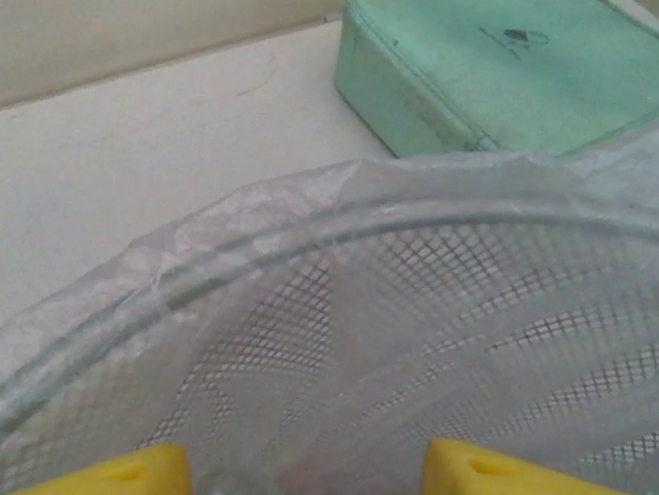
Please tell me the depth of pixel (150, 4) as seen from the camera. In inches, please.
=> Somewhere near 20.6 inches.
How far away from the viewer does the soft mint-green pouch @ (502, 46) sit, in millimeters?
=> I'd estimate 471 millimeters.
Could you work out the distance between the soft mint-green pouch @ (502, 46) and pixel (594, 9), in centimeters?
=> About 11.4 centimeters.
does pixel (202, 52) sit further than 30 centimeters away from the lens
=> Yes
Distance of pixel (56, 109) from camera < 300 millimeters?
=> No
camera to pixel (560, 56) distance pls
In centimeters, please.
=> It's about 47.6 centimeters away.
